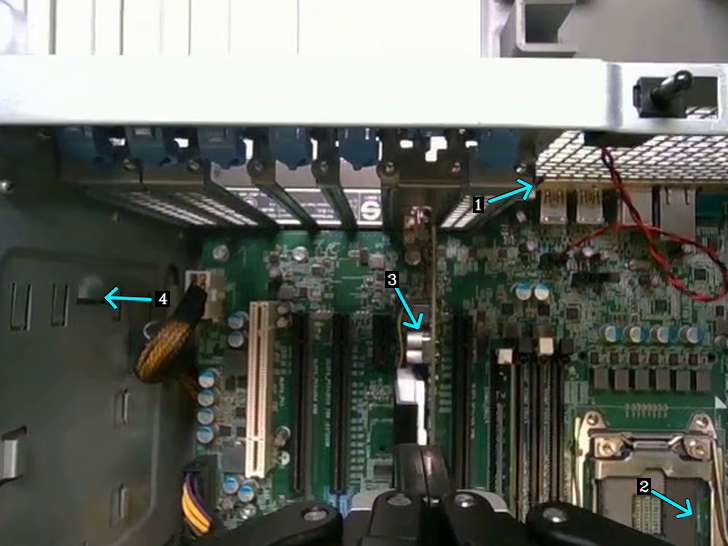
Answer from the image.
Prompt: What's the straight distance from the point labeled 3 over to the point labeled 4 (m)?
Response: I'd say 0.120 m.

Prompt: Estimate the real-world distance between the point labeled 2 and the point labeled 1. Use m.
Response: approx 0.209 m

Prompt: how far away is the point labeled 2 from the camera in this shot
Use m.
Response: It's roughly 0.253 m from the lens.

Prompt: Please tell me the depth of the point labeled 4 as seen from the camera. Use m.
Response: 0.198 m, roughly.

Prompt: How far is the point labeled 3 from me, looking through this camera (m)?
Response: I'd say 0.206 m.

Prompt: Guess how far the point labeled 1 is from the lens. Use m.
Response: Looks like 0.158 m.

